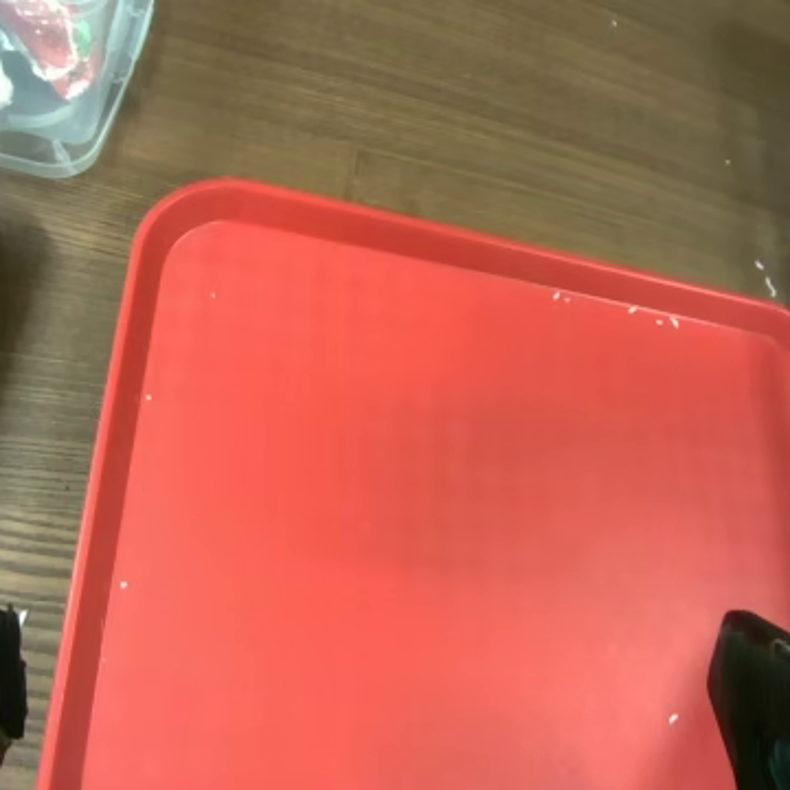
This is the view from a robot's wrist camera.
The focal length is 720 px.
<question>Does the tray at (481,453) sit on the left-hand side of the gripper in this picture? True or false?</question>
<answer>false</answer>
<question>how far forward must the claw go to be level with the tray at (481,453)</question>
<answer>22.3 cm</answer>
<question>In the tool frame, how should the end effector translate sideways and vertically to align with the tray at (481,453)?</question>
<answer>right by 5.3 cm, then down by 10.1 cm</answer>
